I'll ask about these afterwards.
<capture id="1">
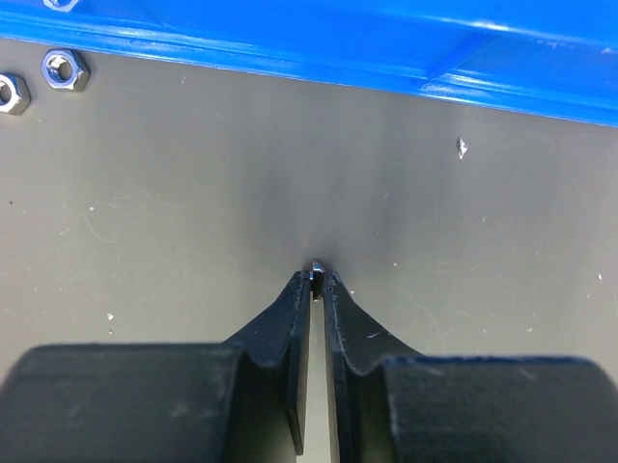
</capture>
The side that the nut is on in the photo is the left.
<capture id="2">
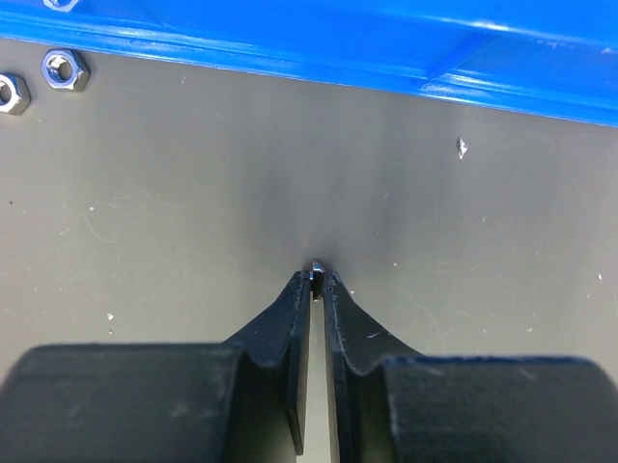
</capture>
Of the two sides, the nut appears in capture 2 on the left.
